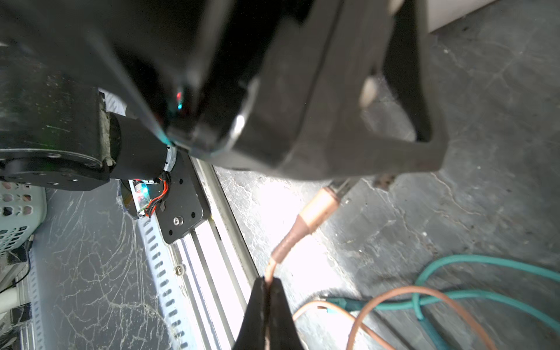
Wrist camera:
<question>Please compute the straight-line distance between the point at x=429, y=249 and the point at x=474, y=84.
a: 10.4 cm
b: 4.0 cm
c: 6.4 cm
d: 2.4 cm</question>
<answer>a</answer>
<question>Let me know the depth of the point at x=246, y=276.
a: 2.3 cm
b: 4.6 cm
c: 9.4 cm
d: 19.1 cm</question>
<answer>d</answer>
<question>The point at x=132, y=226 — depth?
a: 64.3 cm
b: 26.7 cm
c: 41.4 cm</question>
<answer>b</answer>
